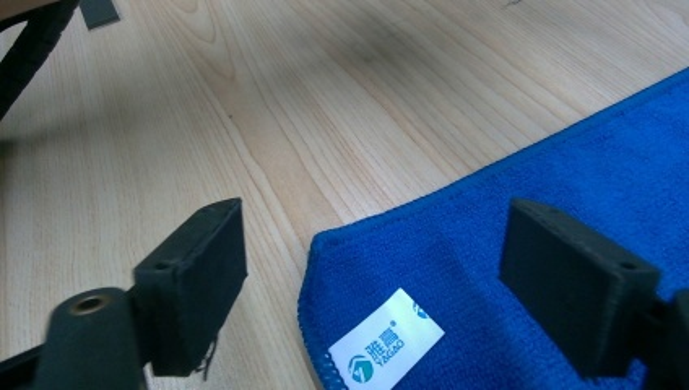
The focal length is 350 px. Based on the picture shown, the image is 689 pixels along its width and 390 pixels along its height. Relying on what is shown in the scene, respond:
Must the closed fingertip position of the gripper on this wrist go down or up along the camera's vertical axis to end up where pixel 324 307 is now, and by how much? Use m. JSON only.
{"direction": "down", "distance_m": 0.034}

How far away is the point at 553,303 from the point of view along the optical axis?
0.076m

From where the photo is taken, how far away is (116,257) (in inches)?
5.60

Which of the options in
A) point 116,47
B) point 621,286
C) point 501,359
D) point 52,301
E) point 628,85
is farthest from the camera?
point 116,47

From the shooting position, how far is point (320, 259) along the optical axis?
13.5cm

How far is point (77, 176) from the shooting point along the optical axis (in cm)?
16.6

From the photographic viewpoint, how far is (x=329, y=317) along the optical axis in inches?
4.86

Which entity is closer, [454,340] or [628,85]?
[454,340]

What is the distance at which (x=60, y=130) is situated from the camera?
183 mm

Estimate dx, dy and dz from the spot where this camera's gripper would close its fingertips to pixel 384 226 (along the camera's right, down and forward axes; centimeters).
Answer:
(0.7, 0.6, 2.9)

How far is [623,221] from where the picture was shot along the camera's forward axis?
5.33 inches

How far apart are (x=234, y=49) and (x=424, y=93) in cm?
11.6

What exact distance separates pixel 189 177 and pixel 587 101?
0.630 ft

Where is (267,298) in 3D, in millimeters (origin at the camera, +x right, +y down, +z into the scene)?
(-28, 38, 130)

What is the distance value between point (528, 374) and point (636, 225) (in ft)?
0.244

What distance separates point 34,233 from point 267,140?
107 mm

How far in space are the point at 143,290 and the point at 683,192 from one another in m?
0.189

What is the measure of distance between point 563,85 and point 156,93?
214 mm

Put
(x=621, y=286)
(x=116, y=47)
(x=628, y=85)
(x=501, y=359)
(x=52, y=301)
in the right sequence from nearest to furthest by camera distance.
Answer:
1. (x=621, y=286)
2. (x=501, y=359)
3. (x=52, y=301)
4. (x=628, y=85)
5. (x=116, y=47)

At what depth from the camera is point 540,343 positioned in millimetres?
114

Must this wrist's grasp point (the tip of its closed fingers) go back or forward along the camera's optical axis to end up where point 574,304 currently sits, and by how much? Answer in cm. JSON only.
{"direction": "back", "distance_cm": 4.2}

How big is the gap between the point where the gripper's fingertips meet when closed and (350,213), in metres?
0.034

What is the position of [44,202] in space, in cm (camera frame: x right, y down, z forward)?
(-13.6, 0.4, 15.9)

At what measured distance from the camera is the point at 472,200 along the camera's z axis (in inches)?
5.70

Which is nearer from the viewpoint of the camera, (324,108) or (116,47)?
(324,108)

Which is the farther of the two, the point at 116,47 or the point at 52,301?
the point at 116,47

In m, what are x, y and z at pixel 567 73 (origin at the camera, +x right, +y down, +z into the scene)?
(0.115, -0.062, 0.180)
